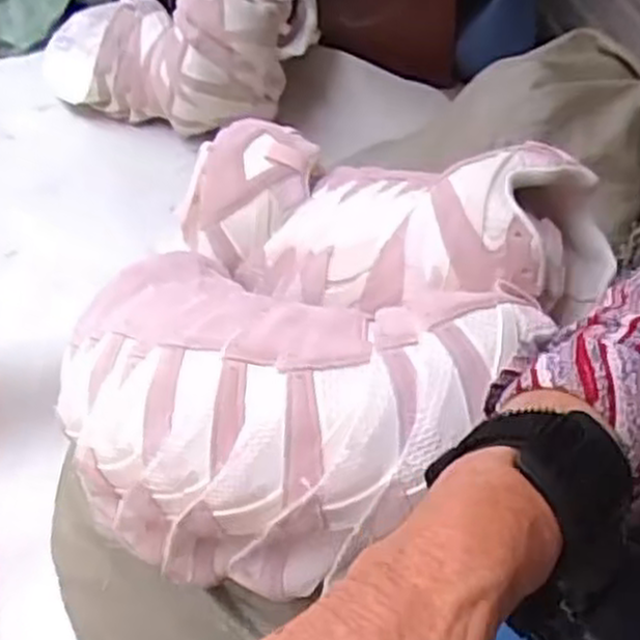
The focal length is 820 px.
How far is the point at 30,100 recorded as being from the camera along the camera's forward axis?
1.58 meters

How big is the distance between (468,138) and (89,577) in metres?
0.47

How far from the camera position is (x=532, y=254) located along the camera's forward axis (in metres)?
0.47

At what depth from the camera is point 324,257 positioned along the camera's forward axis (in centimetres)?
56.9

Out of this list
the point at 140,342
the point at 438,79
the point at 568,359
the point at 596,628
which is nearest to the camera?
the point at 596,628

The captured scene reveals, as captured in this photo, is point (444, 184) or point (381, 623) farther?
point (444, 184)

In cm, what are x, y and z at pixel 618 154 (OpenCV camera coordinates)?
(23.8, -13.0, 66.5)

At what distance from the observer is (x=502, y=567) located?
0.676 feet

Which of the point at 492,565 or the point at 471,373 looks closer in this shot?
the point at 492,565

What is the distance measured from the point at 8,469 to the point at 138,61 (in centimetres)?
80.7

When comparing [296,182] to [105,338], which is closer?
[105,338]

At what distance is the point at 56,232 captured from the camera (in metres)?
1.26

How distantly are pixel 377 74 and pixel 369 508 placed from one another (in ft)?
4.16

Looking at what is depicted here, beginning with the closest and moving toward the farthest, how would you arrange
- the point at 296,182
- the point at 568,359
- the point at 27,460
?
the point at 568,359, the point at 296,182, the point at 27,460

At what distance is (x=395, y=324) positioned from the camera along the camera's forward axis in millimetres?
441

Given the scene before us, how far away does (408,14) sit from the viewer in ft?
4.82

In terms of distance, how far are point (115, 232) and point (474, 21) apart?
2.434ft

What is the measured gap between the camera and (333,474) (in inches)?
15.31

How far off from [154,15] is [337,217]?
3.468 ft

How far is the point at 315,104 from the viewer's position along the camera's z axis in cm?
147.1

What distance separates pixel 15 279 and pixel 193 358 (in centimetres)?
80.9

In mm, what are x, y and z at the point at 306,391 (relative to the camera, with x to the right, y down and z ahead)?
(-7, 36, 409)

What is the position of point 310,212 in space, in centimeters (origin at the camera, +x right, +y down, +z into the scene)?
(-0.7, -7.6, 60.3)
